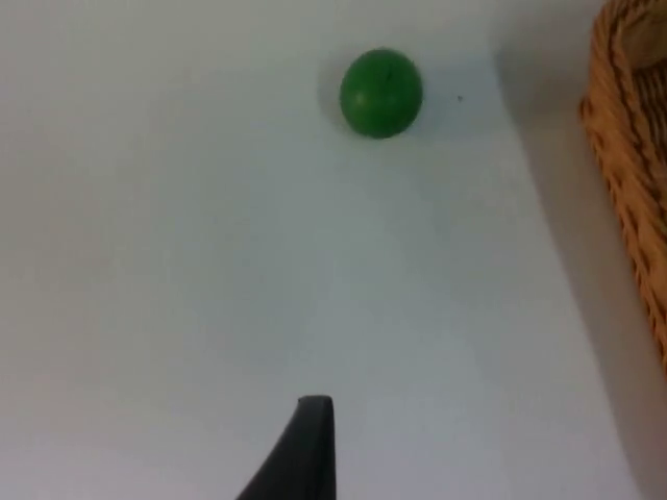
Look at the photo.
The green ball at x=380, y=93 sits 32cm from the camera.
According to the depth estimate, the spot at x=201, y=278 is 34cm from the camera.
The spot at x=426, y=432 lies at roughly 34cm from the camera.
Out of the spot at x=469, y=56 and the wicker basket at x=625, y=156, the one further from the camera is the spot at x=469, y=56.
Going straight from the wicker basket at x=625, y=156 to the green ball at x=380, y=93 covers 12cm.
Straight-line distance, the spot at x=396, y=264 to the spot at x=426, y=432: 9cm.
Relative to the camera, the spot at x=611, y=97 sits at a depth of 31cm.
